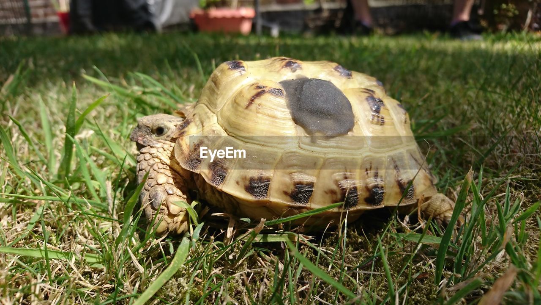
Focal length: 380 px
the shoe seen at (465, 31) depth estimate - 206 centimeters
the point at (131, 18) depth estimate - 284 centimeters
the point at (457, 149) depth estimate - 93 centimeters
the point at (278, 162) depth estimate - 69 centimeters
